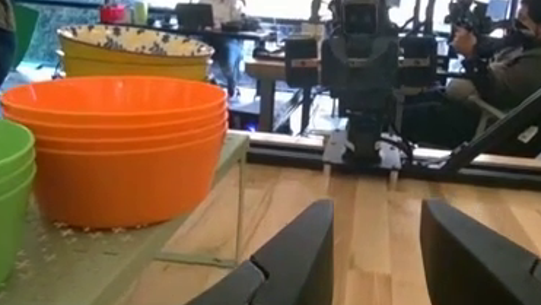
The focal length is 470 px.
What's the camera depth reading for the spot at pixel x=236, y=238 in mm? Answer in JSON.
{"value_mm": 544}
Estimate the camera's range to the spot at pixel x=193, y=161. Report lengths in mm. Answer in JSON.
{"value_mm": 263}
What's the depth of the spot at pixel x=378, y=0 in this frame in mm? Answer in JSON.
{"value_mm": 577}
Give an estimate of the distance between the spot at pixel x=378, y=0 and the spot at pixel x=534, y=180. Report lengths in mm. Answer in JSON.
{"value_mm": 393}
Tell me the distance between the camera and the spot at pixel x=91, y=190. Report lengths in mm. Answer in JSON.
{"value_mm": 245}
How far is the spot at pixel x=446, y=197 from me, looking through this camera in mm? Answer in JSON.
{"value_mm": 672}
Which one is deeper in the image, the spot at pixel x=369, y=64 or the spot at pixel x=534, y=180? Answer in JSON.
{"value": "spot at pixel x=534, y=180"}
